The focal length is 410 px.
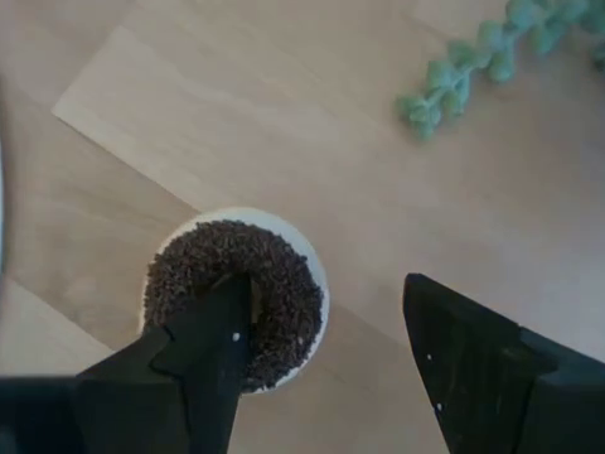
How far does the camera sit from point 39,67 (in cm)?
13.6

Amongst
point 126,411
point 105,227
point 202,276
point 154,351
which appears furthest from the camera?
point 105,227

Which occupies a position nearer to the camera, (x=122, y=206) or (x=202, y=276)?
(x=202, y=276)

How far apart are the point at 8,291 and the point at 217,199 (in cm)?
7.0

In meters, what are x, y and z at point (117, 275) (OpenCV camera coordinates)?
(-0.057, 0.015, 0.126)

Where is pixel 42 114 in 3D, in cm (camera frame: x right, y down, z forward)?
(-8.7, -3.8, 13.4)

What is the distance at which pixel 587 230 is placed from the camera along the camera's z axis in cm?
13.0

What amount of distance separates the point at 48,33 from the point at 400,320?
0.498 feet

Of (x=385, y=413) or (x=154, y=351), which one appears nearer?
(x=154, y=351)

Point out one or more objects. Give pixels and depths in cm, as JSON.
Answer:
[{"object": "mini brown donut", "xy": [293, 296], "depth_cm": 10.6}]

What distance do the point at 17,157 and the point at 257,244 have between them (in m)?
0.090

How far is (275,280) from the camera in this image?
106 millimetres

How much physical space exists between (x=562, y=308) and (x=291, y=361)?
85 millimetres

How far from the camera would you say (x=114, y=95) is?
0.135 metres

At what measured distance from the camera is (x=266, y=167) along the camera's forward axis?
0.433 ft

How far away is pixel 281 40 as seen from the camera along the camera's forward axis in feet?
0.456

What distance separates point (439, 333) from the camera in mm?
88

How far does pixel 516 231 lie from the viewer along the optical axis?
0.130 m
